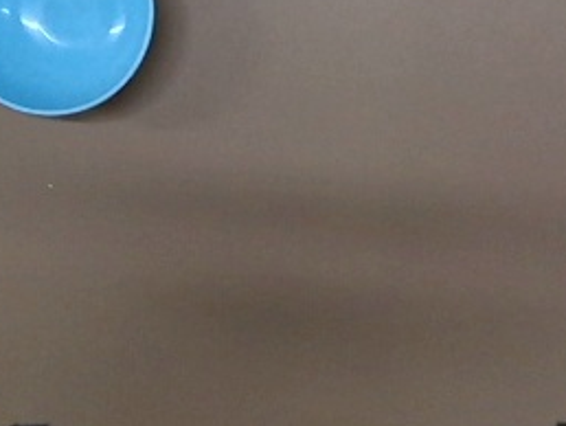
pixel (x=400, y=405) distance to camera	62.4 centimetres
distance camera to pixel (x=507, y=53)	56.3 centimetres
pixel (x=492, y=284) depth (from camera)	59.8 centimetres
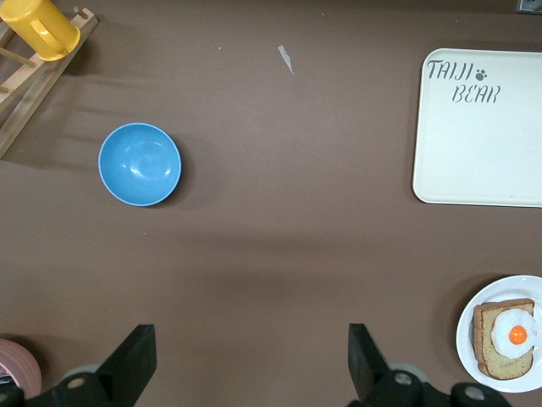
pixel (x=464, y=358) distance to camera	59.0 centimetres
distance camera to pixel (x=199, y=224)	59.3 centimetres
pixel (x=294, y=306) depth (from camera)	60.9 centimetres
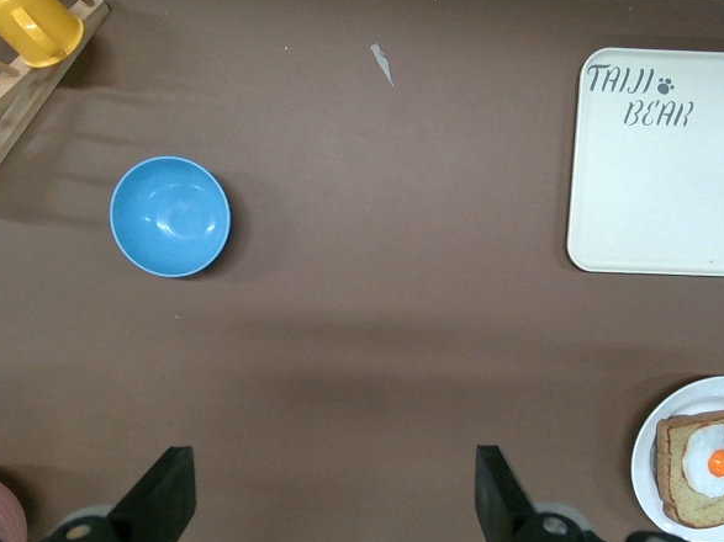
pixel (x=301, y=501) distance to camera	61.8 centimetres
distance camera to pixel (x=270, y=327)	59.7 centimetres
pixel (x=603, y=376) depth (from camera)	59.8 centimetres
